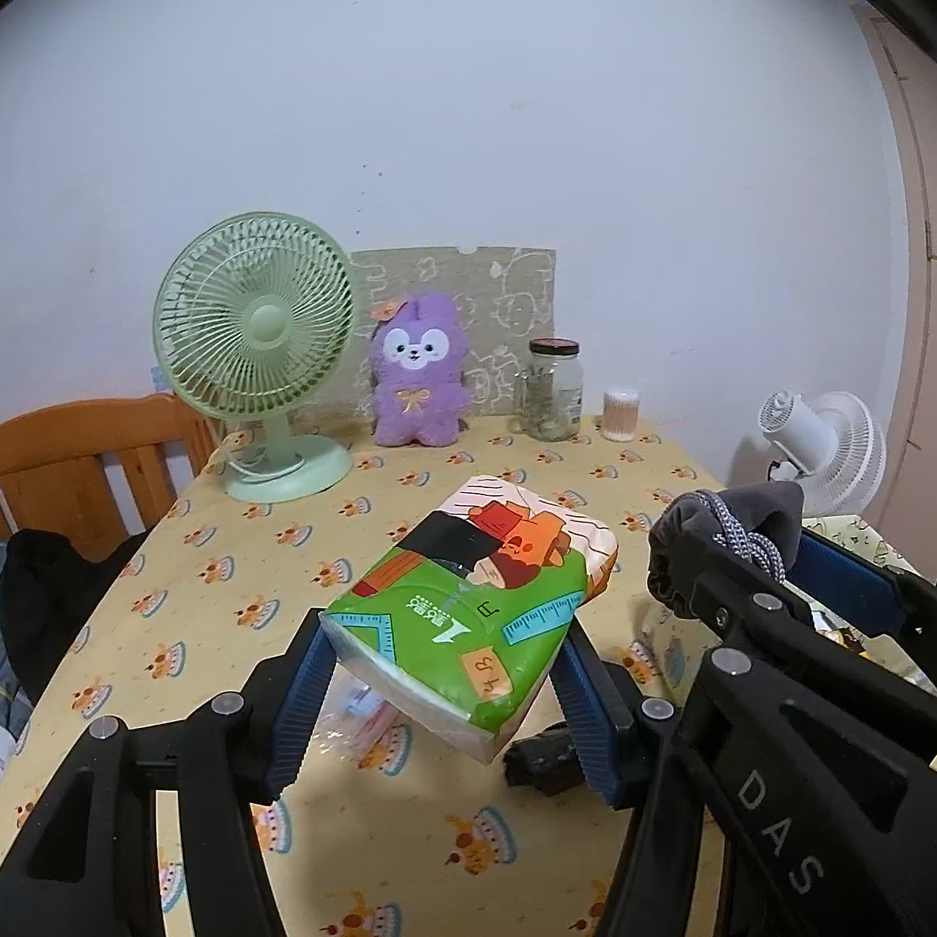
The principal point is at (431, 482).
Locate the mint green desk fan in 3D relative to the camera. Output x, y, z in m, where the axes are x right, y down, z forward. (-0.170, -0.185, 0.356)
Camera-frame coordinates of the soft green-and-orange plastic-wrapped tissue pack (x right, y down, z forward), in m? (0.004, 0.028, 0.103)
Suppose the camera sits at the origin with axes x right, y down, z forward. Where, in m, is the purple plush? (-0.027, -0.217, 0.585)
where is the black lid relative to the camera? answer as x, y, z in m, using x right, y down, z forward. (0.143, -0.216, 0.569)
